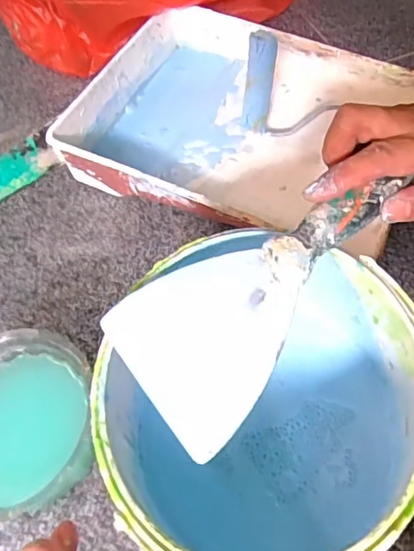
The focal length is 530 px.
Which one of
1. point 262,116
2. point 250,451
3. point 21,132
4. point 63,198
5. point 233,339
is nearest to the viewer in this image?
point 233,339

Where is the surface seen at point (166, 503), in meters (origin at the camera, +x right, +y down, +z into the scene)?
(-0.024, 0.135, 0.364)

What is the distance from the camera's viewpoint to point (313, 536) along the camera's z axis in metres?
0.353

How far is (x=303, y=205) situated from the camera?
528 mm

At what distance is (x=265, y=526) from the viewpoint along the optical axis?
0.357m

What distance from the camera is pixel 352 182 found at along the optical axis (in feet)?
0.952

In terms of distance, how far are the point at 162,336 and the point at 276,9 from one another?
0.589 metres

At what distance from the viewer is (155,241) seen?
22.19 inches

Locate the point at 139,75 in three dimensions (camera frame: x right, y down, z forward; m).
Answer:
(-0.087, -0.256, 0.639)

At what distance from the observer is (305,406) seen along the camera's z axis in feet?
1.288

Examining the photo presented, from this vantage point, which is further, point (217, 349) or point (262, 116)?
point (262, 116)

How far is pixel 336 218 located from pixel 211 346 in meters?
0.100

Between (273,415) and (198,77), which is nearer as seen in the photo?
(273,415)

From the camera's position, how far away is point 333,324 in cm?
41.3

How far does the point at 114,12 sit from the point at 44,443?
18.65 inches

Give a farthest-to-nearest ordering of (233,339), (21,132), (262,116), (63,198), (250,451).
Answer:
(21,132) → (63,198) → (262,116) → (250,451) → (233,339)

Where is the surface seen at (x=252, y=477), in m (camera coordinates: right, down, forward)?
(0.031, 0.126, 0.374)

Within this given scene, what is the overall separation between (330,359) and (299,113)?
34.1cm

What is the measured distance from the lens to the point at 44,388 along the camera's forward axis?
0.448m

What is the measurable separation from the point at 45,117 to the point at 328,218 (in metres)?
0.498

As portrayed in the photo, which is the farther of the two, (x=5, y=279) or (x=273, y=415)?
(x=5, y=279)

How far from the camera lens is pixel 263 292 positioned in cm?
30.3

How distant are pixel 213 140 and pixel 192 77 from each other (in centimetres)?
13.5
